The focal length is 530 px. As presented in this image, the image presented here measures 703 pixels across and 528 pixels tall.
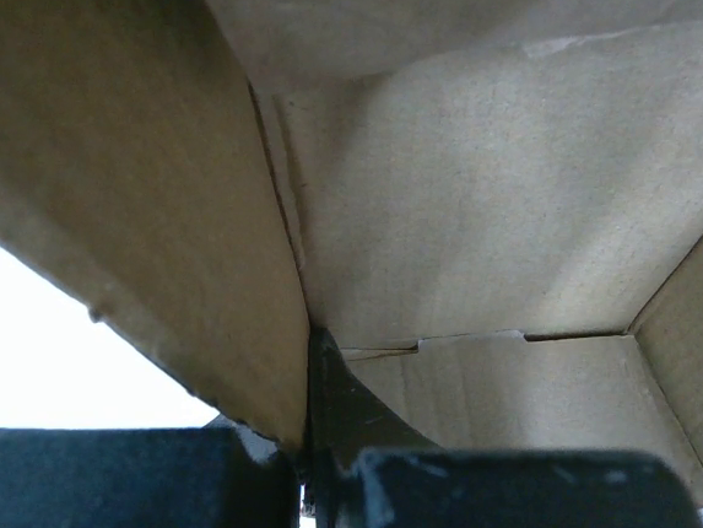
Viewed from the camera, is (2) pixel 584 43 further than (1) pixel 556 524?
Yes

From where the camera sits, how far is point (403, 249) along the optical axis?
0.165 metres

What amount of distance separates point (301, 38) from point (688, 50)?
0.297ft

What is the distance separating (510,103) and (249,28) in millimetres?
65

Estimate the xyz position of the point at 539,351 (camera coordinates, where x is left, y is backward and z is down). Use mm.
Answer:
(-71, -207, 34)

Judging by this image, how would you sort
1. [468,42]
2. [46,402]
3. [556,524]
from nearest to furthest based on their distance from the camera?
[556,524] → [468,42] → [46,402]

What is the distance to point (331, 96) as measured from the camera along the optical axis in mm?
126

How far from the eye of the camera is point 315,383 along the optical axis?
0.346ft

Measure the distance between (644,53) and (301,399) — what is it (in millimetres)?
111

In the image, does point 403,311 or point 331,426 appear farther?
point 403,311

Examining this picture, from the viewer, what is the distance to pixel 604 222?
169 mm

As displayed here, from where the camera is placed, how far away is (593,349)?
21.1 centimetres

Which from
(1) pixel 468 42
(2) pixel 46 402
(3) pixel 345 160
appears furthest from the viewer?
(2) pixel 46 402

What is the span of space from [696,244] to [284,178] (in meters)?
0.140

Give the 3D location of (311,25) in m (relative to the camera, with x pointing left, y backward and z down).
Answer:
(0.009, -0.110, -0.049)

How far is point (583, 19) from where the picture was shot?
0.388ft

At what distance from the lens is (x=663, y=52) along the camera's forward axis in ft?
0.422

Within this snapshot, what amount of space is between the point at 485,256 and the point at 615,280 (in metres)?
0.054

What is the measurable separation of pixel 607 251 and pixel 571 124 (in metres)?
0.056

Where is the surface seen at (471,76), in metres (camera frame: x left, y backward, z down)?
(-0.028, -0.126, -0.044)

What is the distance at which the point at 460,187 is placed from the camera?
151 mm

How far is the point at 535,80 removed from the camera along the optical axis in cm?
12.9

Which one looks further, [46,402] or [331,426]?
[46,402]
